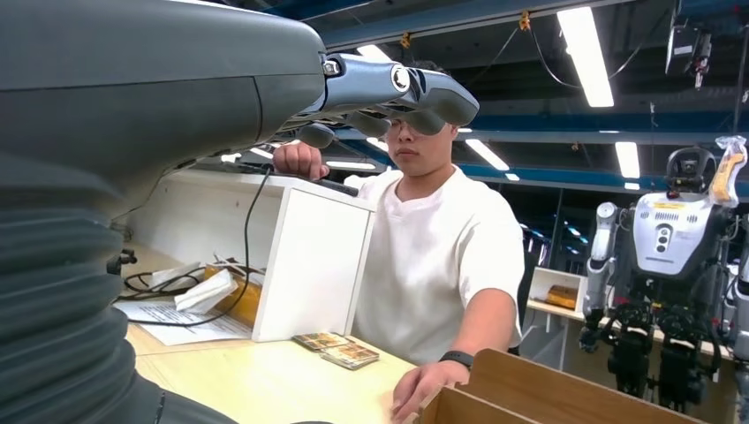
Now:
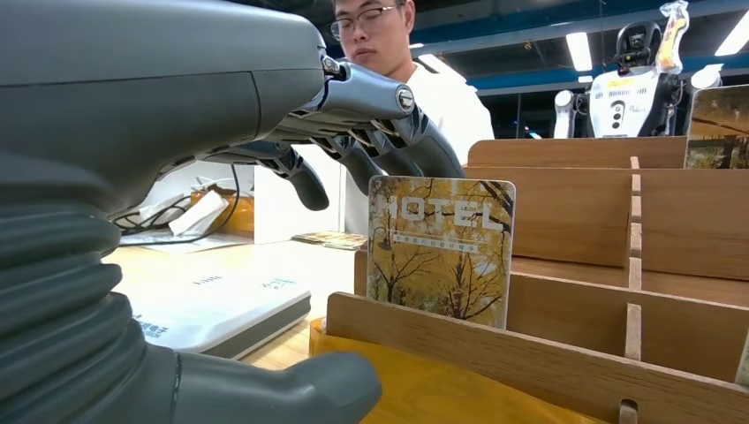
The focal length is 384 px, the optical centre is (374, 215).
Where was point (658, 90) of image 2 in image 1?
[710, 221]
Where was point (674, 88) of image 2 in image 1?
[729, 222]
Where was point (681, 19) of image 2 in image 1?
[739, 154]
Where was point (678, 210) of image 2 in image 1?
out of view
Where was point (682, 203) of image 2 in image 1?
out of view
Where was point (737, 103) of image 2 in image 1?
out of view
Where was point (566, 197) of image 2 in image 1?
out of view
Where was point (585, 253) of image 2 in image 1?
out of view
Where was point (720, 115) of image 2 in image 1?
out of view
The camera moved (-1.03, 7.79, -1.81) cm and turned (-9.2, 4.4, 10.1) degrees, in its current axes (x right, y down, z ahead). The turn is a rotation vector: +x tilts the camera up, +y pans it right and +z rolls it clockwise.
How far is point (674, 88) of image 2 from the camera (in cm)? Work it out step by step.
Same point in image 1: (729, 222)
Lens distortion: small
Corrected for the turn = (729, 222) rotated by (9.2, -4.4, -10.1) degrees = (676, 104)
Shift in y = 104 - 88 = 16 px
Pixels from centre = 104 - 215 = -111 px
Depth = (focal length * move down - pixels from centre * move ahead) / shift = (384 * 7.79 - (-111) * (-1.81)) / 16 = (2991.36 - 200.91) / 16 = 2790.45 / 16 = 174.4 cm
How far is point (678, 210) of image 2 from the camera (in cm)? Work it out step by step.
Same point in image 1: out of view, so can't triangulate
Depth by eye: about 17.3 cm
